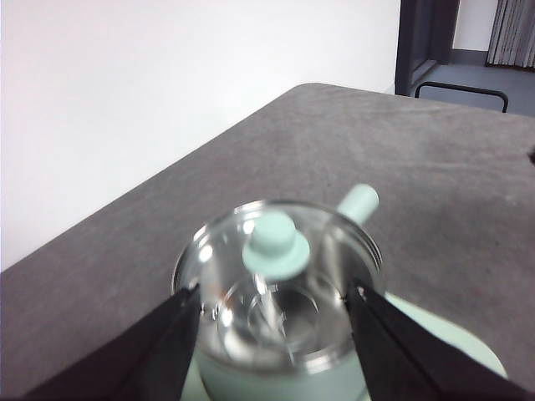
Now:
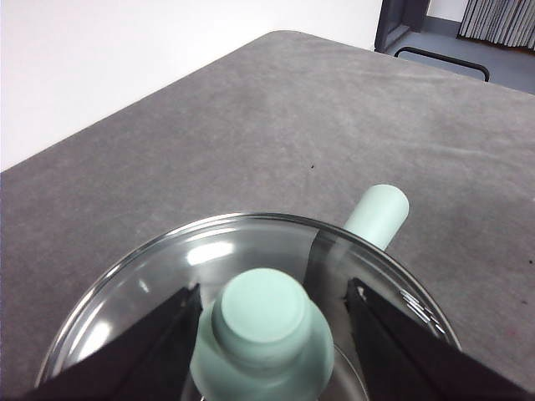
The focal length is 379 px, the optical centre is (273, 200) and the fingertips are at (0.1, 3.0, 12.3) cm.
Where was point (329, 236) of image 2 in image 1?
[320, 212]
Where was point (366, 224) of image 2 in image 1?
[348, 208]
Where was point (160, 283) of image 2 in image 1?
[231, 237]
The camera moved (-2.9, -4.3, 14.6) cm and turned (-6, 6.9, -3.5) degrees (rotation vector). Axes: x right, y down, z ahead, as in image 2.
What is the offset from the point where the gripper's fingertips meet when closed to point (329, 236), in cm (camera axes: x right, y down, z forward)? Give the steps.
Same point in image 1: (320, 212)
Lens distortion: small
Without the rotation = (320, 212) rotated by (6, -6.9, 3.5) degrees = (275, 174)
Disparity in y = 174 - 236 = -62 px
Pixels from centre = 174 - 200 = -26 px
Depth = (focal length * move down - pixels from centre * move ahead) / disparity = (379 * (-4.3) - (-26) * 14.6) / (-62) = (-1629.7 - (-379.6)) / (-62) = -1250.1 / (-62) = 20.2 cm
Right of the camera = (x - centre x) * depth / focal length = (329 - 273) * 20.2 / 379 = 3.0 cm
Down from the camera = (y - centre y) * depth / focal length = (236 - 200) * 20.2 / 379 = 1.9 cm
Offset = (right, down, depth) - fingertips = (3.0, 1.9, 20.2) - (0.1, 3.0, 12.3) = (2.9, -1.1, 7.9) cm
Between the fingers? no
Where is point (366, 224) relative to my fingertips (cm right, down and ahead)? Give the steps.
Same point in image 1: (348, 208)
Lens distortion: small
Without the rotation = (348, 208) rotated by (6, -6.9, 3.5) degrees = (302, 172)
Disparity in x = 302 - 366 = -64 px
Pixels from centre = 302 - 273 = 29 px
Depth = (focal length * move right - pixels from centre * move ahead) / disparity = (379 * (-2.9) - 29 * 14.6) / (-64) = (-1099.1 - 423.4) / (-64) = -1522.5 / (-64) = 23.8 cm
Right of the camera = (x - centre x) * depth / focal length = (366 - 273) * 23.8 / 379 = 5.8 cm
Down from the camera = (y - centre y) * depth / focal length = (224 - 200) * 23.8 / 379 = 1.5 cm
Offset = (right, down, depth) - fingertips = (5.8, 1.5, 23.8) - (0.1, 3.0, 12.3) = (5.7, -1.5, 11.5) cm
Between the fingers? no
